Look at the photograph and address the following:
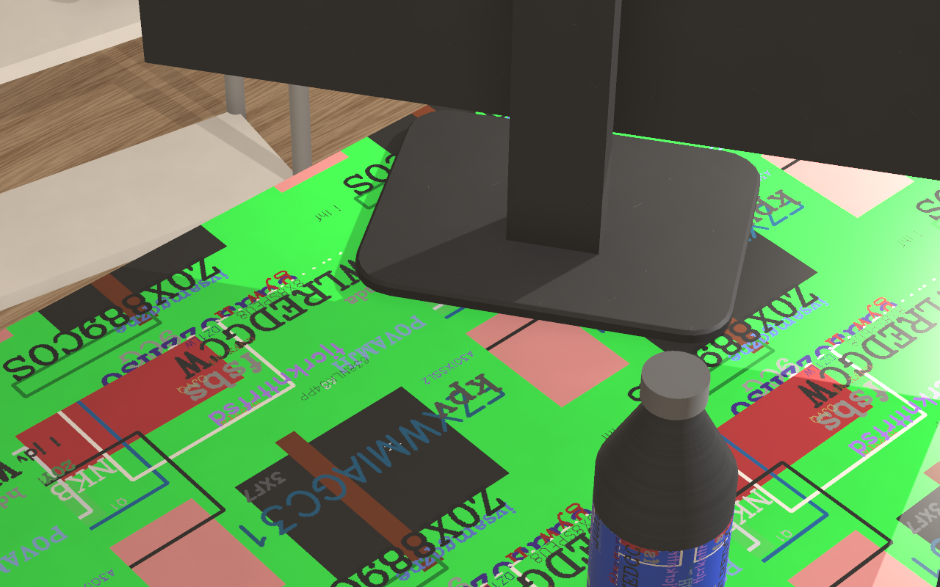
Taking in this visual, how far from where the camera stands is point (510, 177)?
4.359 feet

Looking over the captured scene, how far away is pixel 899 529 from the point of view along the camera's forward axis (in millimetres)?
1208

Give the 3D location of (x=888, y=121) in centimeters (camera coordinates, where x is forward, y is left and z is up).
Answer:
(127.7, -22.9, 9.4)

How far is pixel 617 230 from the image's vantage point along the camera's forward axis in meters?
1.368

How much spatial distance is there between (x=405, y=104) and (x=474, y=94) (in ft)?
4.216

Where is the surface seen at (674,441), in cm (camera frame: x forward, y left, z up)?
(101.6, -8.9, -6.5)

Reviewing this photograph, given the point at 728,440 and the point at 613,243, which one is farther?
the point at 613,243

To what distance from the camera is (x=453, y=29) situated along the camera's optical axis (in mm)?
1302

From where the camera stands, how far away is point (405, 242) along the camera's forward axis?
1.357 m

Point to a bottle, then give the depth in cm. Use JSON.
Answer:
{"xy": [664, 486], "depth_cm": 102.2}

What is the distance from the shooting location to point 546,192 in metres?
1.330

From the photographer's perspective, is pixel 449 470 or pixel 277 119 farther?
pixel 277 119

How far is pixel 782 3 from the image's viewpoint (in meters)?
1.242

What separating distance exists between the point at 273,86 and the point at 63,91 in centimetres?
23.5

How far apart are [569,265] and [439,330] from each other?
0.088 m

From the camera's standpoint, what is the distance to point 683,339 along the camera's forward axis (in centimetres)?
130.6

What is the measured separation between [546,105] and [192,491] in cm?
28.8

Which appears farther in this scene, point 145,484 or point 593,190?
point 593,190
